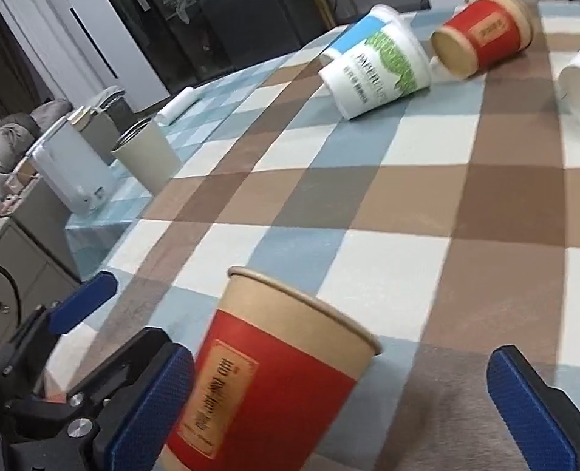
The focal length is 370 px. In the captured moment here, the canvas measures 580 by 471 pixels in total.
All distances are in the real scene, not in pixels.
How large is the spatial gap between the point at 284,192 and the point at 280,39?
190.3 cm

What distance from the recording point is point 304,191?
0.281m

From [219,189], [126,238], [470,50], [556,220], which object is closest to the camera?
[556,220]

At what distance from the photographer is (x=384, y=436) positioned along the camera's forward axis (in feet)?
0.443

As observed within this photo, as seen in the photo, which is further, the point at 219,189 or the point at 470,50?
the point at 219,189

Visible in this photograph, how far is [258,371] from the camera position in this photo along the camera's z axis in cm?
11.6

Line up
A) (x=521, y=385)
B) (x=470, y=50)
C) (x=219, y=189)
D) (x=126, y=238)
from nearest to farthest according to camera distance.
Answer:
(x=521, y=385)
(x=470, y=50)
(x=219, y=189)
(x=126, y=238)

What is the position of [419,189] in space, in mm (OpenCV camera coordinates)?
(81, -30, 225)

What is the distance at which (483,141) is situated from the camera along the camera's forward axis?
0.228 metres

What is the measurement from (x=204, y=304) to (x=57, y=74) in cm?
341.1

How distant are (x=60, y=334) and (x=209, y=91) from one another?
37.55 inches

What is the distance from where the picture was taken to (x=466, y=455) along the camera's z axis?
4.45 inches

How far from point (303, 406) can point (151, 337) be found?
7.0cm

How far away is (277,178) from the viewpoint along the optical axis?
314 millimetres

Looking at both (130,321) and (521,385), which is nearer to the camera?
(521,385)

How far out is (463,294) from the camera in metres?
0.162

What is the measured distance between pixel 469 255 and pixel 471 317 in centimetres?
3.6

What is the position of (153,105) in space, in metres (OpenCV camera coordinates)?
(-1.224, -1.131, 2.992)

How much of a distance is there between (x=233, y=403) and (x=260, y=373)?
0.048 feet

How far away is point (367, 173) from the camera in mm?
261

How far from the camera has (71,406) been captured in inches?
4.55

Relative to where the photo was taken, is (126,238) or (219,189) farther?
(126,238)

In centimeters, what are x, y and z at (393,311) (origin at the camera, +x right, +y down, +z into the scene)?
(5.0, 3.7, 17.6)
